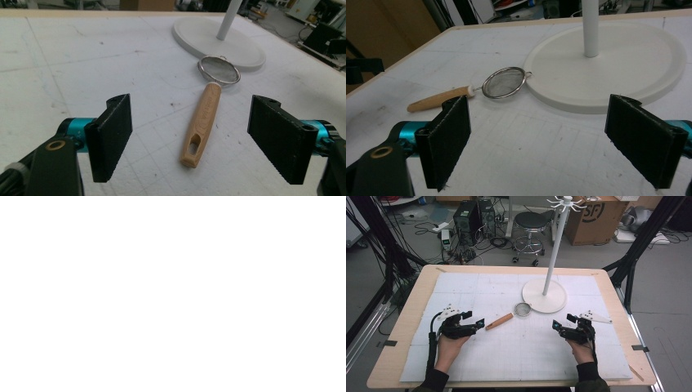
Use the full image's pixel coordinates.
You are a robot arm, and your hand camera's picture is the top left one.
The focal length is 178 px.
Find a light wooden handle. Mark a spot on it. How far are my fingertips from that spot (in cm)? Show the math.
Where the fingertips would meet: pixel (188, 109), depth ≈ 11.4 cm
Light wooden handle: pixel (204, 117), depth ≈ 19.4 cm
Forward = object depth - fingertip depth = 19.4 - 11.4 = 8.0 cm
Right of the fingertips ≈ 2.5 cm
Down from the fingertips ≈ 1.3 cm
Total distance = √(forward² + right² + down²) = √(8.0² + 2.5² + 1.3²) = 8.5 cm
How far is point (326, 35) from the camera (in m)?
2.285
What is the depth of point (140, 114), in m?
0.195
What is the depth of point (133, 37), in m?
0.316
